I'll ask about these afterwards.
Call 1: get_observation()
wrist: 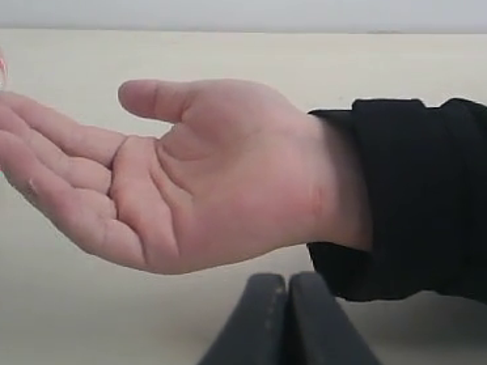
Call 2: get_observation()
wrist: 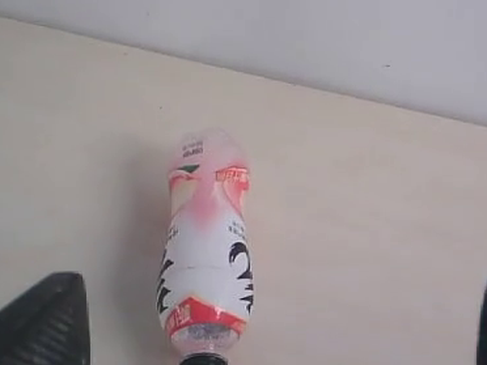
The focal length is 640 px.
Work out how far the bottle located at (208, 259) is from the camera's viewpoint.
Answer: Approximately 0.449 metres.
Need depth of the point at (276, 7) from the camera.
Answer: 0.592 metres.
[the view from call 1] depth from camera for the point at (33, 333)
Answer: 0.359 metres.
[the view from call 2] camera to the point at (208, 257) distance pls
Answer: The camera is 0.450 metres from the point at (208, 257).
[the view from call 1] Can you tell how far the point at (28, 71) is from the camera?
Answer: The camera is 0.603 metres from the point at (28, 71).
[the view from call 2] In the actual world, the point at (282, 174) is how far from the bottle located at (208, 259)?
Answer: My estimate is 0.157 metres.
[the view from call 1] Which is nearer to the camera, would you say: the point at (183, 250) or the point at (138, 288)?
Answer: The point at (183, 250), by the look of it.
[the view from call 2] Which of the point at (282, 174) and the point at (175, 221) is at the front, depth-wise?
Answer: The point at (175, 221), by the look of it.
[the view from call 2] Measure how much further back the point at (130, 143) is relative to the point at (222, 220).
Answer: The gap is 0.132 metres.
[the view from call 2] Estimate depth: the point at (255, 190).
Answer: Roughly 0.570 metres from the viewpoint.
